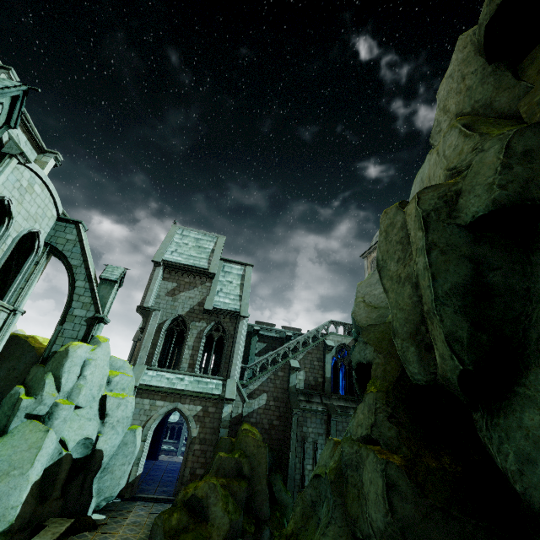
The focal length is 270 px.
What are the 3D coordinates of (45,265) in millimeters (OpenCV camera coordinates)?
(-13872, -286, 16656)

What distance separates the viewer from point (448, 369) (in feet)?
17.7

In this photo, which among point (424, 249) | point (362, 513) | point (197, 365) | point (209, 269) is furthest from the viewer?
point (209, 269)

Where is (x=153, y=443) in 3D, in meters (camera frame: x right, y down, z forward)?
(-11.51, 17.21, 26.80)

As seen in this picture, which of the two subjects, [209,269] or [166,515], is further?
[209,269]

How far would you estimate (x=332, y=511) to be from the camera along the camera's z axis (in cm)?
744

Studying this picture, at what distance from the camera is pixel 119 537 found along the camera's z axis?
1208 cm

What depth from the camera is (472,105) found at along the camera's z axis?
7.49m

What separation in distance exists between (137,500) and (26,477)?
8.28 metres

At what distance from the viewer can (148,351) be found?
2072 centimetres

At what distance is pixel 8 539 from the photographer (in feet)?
31.3

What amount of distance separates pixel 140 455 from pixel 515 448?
1995 centimetres

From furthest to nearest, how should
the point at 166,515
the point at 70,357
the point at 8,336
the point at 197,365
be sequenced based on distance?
the point at 197,365 → the point at 8,336 → the point at 70,357 → the point at 166,515

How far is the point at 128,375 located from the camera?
54.8ft

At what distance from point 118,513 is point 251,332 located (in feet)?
49.5

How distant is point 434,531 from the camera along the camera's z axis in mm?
5473

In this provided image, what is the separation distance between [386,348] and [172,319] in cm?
1766

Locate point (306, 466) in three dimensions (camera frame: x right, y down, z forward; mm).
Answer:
(2676, 14304, 19688)

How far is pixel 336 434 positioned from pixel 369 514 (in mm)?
15790

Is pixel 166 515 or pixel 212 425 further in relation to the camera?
pixel 212 425

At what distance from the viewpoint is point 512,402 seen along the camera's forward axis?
15.7 ft

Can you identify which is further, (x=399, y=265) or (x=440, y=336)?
(x=399, y=265)

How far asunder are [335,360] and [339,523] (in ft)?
79.0
